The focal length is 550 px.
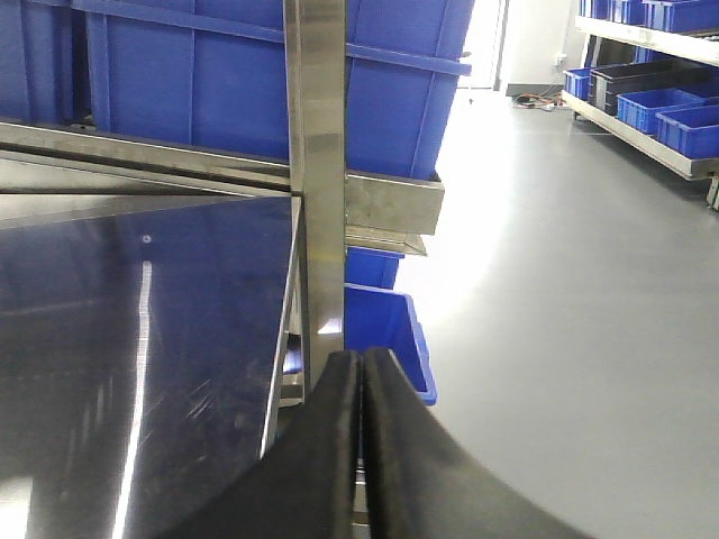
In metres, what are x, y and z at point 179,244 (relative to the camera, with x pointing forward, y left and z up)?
(0.540, 0.174, 0.007)

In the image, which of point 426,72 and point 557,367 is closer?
point 426,72

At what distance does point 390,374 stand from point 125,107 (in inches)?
27.81

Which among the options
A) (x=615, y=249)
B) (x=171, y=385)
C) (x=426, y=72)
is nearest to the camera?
(x=171, y=385)

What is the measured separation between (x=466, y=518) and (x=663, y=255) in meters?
2.590

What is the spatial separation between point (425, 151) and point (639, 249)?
1.968 meters

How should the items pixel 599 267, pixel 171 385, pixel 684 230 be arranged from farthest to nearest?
pixel 684 230
pixel 599 267
pixel 171 385

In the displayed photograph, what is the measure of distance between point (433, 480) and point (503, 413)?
1492 millimetres

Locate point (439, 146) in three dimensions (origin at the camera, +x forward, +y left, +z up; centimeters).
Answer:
(74.4, -10.8, 14.0)

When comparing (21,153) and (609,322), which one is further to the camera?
(609,322)

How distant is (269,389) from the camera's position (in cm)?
35.3

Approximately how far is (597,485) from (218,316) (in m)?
1.151

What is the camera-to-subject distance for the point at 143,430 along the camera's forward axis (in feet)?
1.048

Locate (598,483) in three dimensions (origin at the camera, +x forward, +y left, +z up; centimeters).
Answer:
(126.0, -53.6, -52.2)

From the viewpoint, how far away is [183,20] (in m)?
0.649

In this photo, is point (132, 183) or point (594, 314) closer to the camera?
point (132, 183)

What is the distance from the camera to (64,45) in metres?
0.692

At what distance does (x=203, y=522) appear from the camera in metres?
0.060

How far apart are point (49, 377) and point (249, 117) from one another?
44.0 centimetres

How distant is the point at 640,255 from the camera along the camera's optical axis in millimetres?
2328

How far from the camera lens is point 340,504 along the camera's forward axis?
0.065 metres

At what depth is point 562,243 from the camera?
7.996 ft

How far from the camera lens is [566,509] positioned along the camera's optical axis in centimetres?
119.1
